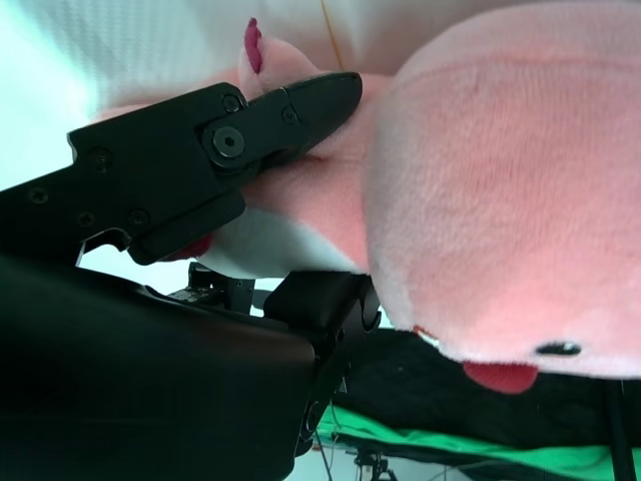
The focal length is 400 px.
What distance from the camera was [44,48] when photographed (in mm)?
141

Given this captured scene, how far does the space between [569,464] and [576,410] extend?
87mm

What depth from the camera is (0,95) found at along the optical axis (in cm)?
16.3

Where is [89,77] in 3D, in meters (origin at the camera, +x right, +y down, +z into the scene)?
(-0.090, -0.064, 0.150)

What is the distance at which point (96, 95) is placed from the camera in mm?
158

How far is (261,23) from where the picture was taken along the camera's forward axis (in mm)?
125

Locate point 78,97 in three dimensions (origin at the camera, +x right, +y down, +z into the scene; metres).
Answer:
(-0.100, -0.060, 0.160)

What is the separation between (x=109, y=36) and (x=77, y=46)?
1.5 cm

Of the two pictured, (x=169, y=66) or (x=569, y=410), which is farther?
(x=569, y=410)

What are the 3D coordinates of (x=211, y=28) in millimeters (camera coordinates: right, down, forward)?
(-36, -70, 128)

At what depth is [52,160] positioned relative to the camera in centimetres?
20.0

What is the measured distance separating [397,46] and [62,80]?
129 millimetres

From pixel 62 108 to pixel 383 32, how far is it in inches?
5.41

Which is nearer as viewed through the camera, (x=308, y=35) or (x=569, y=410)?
(x=308, y=35)

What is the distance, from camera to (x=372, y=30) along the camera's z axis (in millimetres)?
123

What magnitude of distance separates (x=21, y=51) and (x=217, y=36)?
0.077 metres

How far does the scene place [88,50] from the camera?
0.457 ft

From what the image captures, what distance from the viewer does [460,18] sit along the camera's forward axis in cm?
11.6

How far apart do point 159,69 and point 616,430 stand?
655mm

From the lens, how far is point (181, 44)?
134 millimetres
